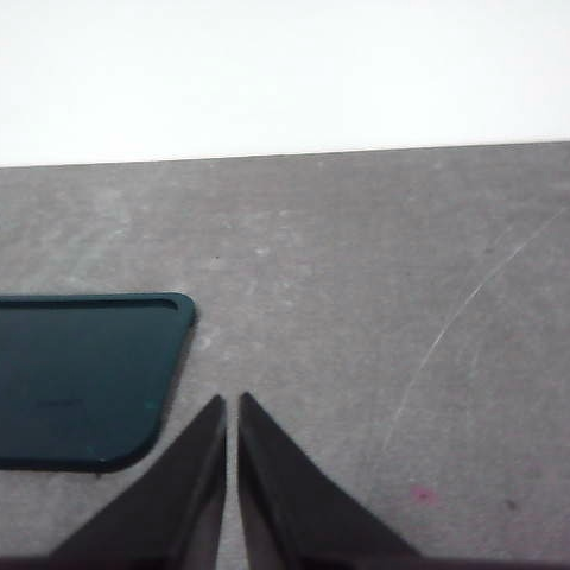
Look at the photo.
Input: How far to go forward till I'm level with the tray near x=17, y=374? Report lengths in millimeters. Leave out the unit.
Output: 200
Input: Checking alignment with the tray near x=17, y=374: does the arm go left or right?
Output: left
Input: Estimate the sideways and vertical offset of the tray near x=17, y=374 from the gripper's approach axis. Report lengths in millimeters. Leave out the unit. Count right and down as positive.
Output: -138, 110
